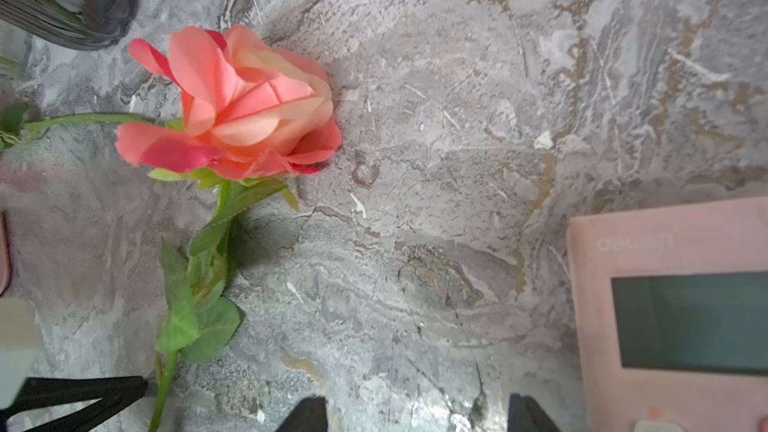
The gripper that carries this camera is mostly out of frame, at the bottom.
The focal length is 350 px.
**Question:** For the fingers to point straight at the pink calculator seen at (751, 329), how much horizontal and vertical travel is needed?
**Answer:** Move 8.0 centimeters to the right and 2.7 centimeters up to align with the pink calculator seen at (751, 329).

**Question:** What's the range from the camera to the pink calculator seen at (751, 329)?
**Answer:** 8.5 centimeters from the camera.

